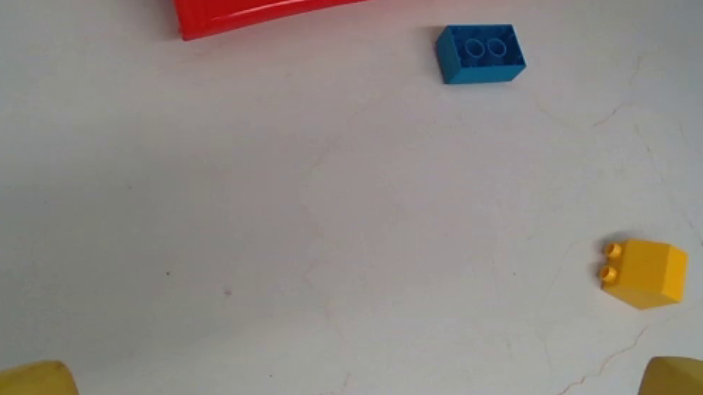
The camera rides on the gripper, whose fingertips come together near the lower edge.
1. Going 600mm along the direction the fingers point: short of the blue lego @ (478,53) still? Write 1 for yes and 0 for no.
0
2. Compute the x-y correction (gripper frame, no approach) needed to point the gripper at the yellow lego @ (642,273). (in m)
Move the gripper 0.166m right and 0.114m down.
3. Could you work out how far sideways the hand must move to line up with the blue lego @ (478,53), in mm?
For the blue lego @ (478,53): 77mm right.
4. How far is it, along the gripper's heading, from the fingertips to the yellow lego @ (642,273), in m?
0.196m from the fingertips.
